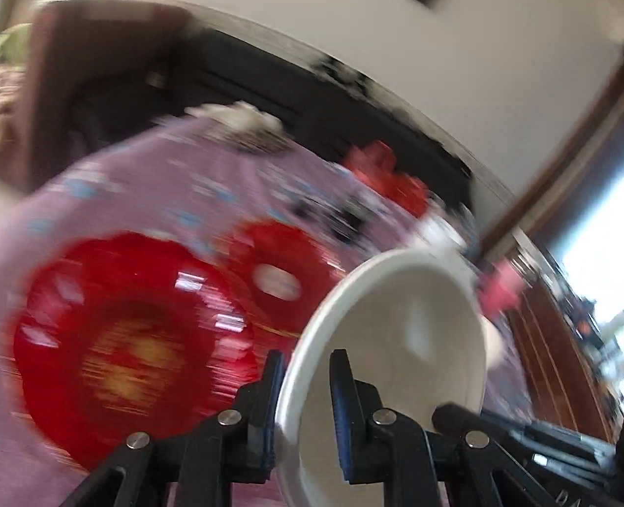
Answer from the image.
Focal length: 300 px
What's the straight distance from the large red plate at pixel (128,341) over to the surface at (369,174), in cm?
Around 111.8 cm.

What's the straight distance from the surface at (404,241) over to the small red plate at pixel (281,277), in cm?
Around 35.3 cm.

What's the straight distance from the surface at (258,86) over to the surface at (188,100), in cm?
Around 36.0 cm.

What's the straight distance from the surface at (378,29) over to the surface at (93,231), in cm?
Around 170.2 cm.

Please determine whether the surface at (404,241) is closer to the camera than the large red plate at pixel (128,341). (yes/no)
No.

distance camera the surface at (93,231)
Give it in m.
Approximately 0.255 m.

